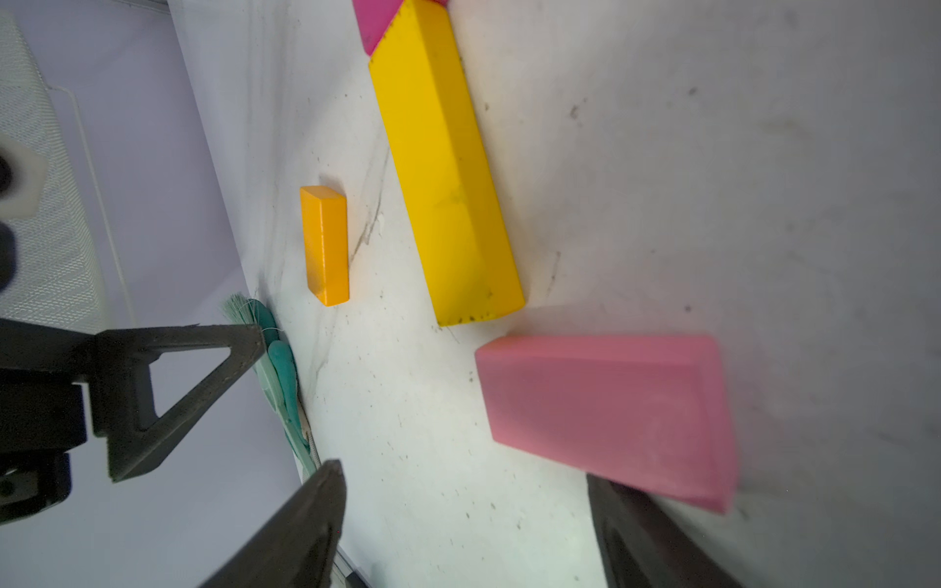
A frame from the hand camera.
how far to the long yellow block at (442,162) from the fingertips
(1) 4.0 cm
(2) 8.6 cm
(2) 8.6 cm
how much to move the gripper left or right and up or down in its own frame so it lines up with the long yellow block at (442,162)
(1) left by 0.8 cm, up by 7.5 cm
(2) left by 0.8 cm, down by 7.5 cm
(1) left by 0.8 cm, up by 7.5 cm
